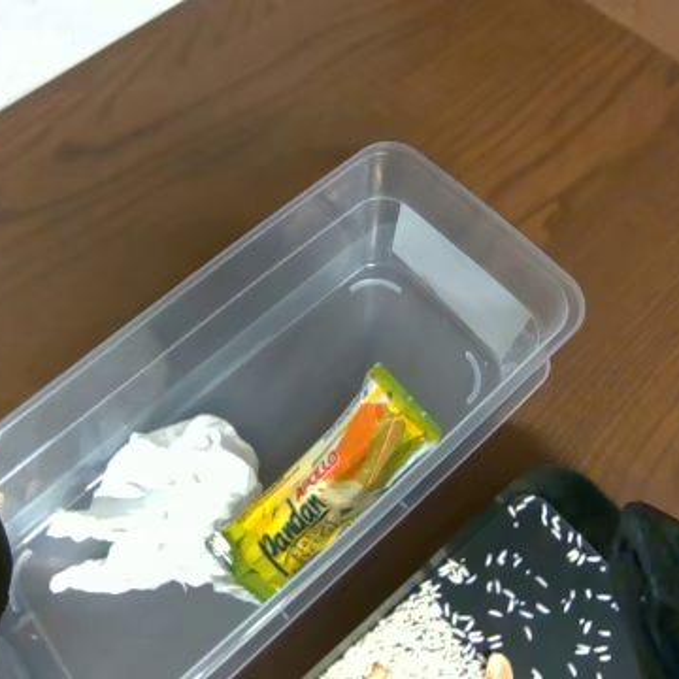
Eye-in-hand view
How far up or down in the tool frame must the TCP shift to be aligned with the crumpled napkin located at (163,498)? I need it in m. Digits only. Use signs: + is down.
0.136
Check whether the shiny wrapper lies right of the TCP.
Yes
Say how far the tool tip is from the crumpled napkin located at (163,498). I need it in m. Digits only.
0.237
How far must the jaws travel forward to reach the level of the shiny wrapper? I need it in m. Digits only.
0.186
